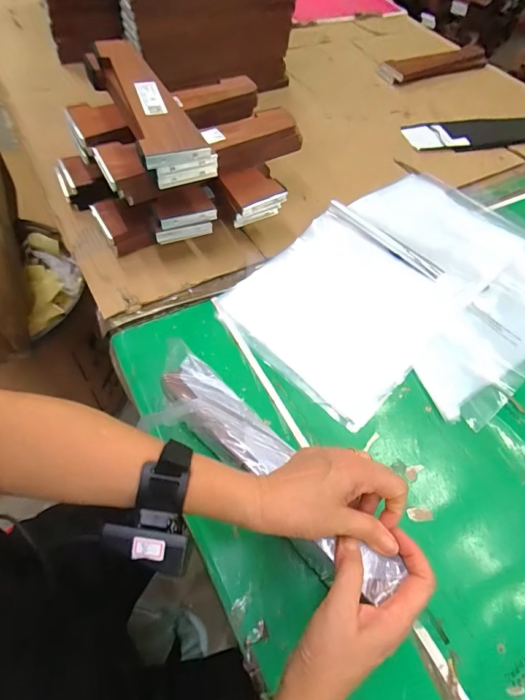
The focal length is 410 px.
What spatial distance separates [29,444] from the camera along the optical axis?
0.293 m

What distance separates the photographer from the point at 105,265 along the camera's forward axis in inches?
24.08

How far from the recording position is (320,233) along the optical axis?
0.665 m

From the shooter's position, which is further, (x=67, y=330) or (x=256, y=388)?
(x=67, y=330)

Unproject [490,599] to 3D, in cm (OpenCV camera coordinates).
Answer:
(22.7, 24.9, 40.3)

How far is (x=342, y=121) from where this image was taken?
874 mm

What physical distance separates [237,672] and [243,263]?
533mm

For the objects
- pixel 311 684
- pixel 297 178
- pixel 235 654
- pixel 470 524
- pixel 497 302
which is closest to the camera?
pixel 311 684

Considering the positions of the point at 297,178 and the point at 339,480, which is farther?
the point at 297,178

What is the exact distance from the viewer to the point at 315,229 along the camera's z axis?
26.40 inches

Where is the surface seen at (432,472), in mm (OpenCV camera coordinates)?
(199, 144, 474)

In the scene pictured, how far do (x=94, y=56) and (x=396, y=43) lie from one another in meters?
0.864

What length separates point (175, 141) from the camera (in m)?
0.516

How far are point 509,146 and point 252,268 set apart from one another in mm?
646

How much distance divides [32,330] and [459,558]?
747 mm

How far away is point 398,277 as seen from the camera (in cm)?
61.9

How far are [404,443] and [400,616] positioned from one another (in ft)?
0.704

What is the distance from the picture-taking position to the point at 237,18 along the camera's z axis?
77.0 cm

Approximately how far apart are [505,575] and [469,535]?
46 millimetres

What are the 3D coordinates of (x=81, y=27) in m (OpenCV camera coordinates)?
(-0.378, -0.673, 0.844)

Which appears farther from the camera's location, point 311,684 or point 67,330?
point 67,330

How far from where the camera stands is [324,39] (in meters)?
1.038

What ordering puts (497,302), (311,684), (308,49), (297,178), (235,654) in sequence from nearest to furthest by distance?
(311,684)
(235,654)
(497,302)
(297,178)
(308,49)
